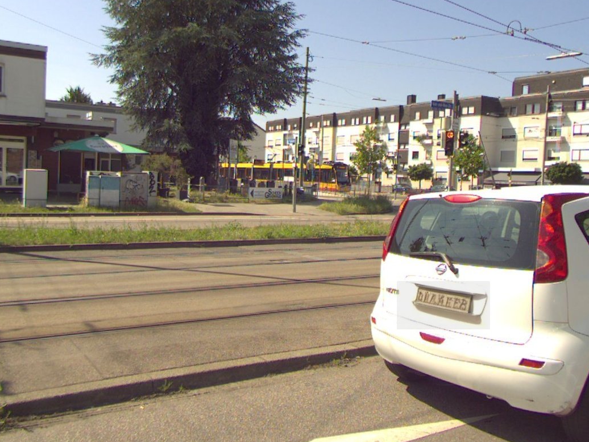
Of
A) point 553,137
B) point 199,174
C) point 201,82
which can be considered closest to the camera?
point 199,174

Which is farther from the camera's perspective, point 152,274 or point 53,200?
point 53,200

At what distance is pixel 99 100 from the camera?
5583 centimetres

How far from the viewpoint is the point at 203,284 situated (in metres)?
7.69

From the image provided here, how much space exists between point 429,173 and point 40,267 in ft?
246

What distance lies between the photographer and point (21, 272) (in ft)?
25.1

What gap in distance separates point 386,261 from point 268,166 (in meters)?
68.8

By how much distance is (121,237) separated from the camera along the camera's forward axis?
1096cm

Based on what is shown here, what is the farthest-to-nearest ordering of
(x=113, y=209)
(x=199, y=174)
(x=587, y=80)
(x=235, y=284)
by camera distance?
(x=587, y=80), (x=199, y=174), (x=113, y=209), (x=235, y=284)

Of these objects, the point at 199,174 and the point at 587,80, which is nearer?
the point at 199,174

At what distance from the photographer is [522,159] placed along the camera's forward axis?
2843 inches

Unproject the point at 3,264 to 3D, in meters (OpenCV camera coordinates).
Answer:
(-4.38, 0.64, 8.08)

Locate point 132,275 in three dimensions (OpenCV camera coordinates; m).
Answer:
(-2.29, 0.74, 7.75)

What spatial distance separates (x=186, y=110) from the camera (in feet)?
121

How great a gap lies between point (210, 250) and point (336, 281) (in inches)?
128

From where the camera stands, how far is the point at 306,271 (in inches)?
359

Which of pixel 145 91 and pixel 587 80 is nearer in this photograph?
pixel 145 91

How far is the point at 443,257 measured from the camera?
12.5ft

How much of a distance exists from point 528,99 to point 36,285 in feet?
242

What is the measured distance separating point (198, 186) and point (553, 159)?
45815mm

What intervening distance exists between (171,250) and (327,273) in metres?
3.35

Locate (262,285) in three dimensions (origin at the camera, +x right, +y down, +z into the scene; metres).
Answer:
(-0.46, 0.85, 7.72)

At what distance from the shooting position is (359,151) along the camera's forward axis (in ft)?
254
